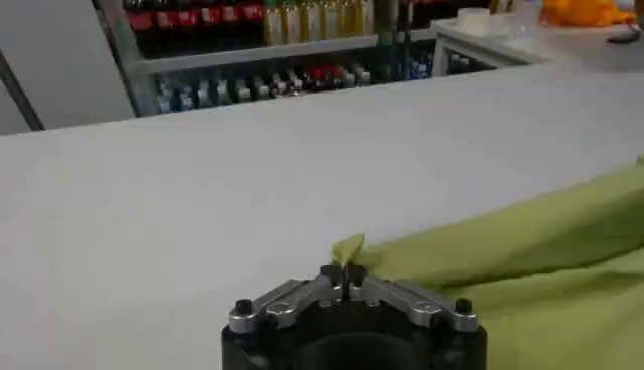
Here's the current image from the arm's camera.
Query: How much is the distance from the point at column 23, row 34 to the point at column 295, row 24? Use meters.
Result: roughly 1.256 meters
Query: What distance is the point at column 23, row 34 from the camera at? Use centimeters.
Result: I'd say 147.1 centimeters.
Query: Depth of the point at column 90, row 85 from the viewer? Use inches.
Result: About 64.6 inches from the camera.
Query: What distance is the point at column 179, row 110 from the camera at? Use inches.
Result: It's roughly 49.9 inches from the lens.
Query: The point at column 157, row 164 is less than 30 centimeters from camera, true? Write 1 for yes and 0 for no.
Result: 0
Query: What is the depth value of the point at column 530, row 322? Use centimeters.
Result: Close to 22.9 centimeters.
